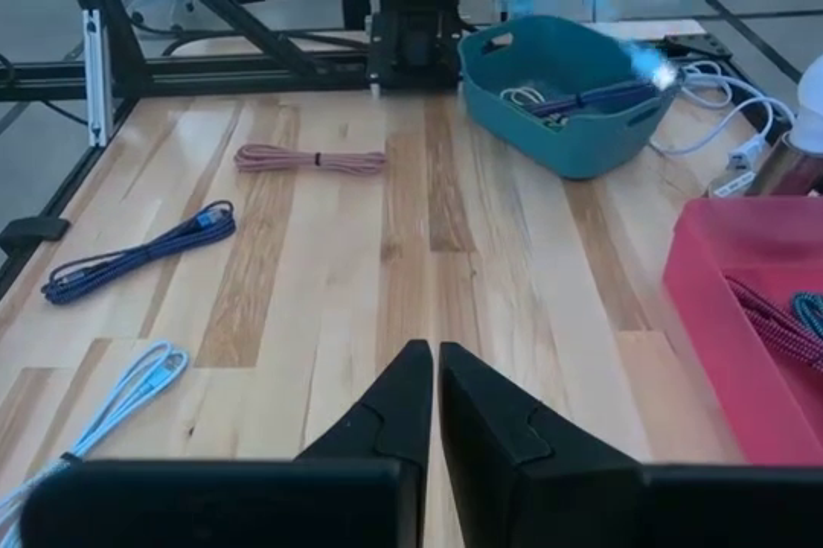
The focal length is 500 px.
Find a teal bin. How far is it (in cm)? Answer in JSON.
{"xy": [561, 60], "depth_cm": 56.9}
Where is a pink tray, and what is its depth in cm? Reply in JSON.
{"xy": [791, 244], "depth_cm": 38.9}
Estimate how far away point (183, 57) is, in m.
0.67
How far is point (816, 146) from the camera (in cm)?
37.4
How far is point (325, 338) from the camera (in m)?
0.38
